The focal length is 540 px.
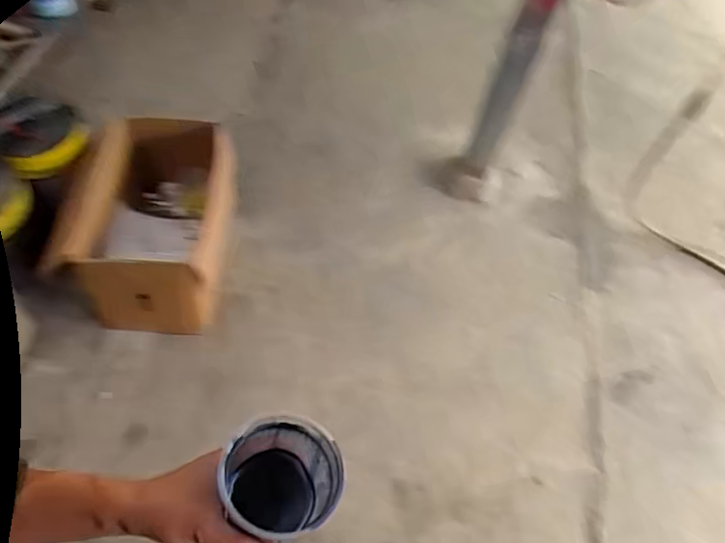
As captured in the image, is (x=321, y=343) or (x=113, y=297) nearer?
(x=113, y=297)

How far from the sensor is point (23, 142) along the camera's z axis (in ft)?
4.714

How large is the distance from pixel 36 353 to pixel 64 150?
0.588 m

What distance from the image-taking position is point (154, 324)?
1.584 meters

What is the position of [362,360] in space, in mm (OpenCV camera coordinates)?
(-1, 271, 1653)

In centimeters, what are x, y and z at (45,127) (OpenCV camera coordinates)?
(-84.0, -38.2, 144.5)

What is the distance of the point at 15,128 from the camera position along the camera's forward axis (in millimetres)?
1417

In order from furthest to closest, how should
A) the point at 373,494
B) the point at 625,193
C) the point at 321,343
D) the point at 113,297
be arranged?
the point at 625,193 > the point at 321,343 > the point at 113,297 > the point at 373,494

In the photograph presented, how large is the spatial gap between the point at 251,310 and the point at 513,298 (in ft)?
2.822

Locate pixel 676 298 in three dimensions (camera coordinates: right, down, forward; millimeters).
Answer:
(1043, 91, 1810)

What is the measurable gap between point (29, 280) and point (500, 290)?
1.421 meters

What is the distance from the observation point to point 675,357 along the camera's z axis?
1.695 meters

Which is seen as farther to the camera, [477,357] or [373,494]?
[477,357]

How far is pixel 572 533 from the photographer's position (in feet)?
4.512

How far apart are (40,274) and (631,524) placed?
5.594 ft

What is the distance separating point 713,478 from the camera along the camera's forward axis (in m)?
1.499

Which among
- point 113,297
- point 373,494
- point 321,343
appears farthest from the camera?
point 321,343

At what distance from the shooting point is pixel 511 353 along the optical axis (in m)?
1.687

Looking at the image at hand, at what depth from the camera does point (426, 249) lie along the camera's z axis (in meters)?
1.877

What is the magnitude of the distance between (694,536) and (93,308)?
1.736 metres

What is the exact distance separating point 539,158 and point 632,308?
0.690 meters

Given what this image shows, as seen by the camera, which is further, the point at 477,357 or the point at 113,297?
the point at 477,357

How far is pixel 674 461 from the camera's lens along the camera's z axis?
1522mm
